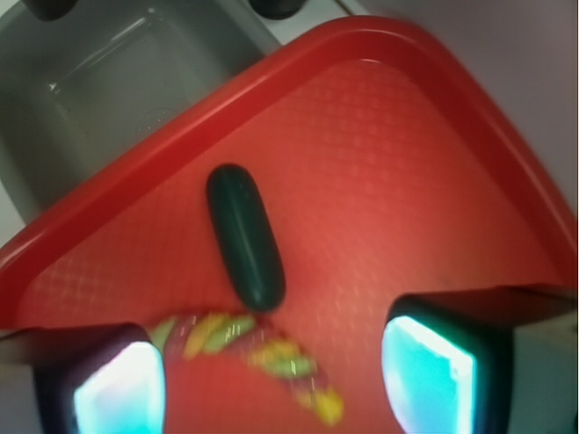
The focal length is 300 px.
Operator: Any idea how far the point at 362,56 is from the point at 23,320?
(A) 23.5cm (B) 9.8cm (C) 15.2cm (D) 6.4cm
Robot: A
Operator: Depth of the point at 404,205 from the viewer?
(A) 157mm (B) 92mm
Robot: A
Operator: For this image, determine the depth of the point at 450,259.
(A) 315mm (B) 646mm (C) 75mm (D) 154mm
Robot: D
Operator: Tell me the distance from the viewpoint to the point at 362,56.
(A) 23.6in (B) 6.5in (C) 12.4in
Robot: B
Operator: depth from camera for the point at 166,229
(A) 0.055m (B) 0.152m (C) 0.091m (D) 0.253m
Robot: B
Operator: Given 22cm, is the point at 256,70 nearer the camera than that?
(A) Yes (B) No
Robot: A
